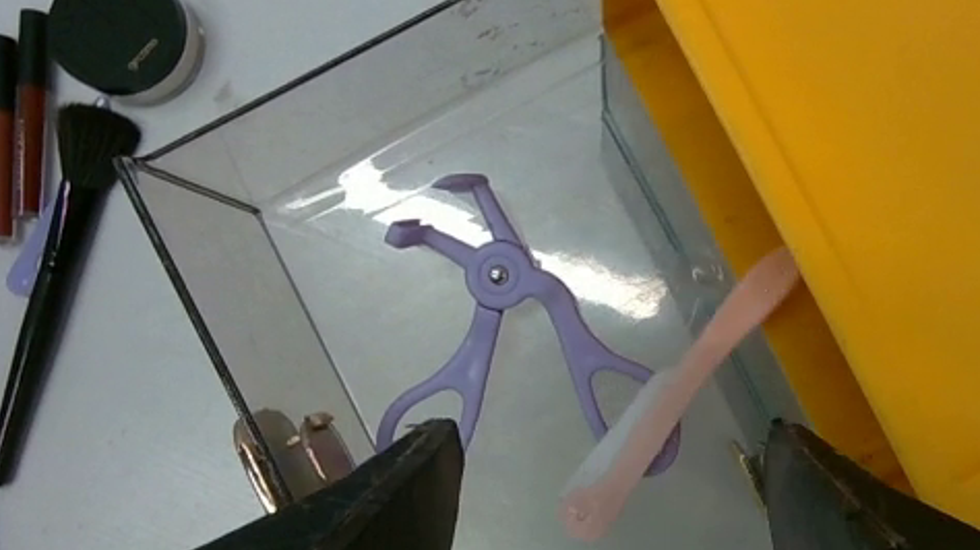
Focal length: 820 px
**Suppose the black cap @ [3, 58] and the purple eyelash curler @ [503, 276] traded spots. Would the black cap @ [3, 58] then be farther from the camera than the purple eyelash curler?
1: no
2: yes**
1: no

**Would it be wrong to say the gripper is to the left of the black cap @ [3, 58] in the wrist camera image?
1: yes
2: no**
1: yes

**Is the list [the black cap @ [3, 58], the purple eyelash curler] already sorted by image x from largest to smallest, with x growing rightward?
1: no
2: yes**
1: no

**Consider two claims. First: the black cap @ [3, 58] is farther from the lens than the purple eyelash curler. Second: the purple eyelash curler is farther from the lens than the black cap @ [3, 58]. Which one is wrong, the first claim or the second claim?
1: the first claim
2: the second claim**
2: the second claim

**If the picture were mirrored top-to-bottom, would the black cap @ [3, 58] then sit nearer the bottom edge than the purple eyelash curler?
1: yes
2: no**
1: yes

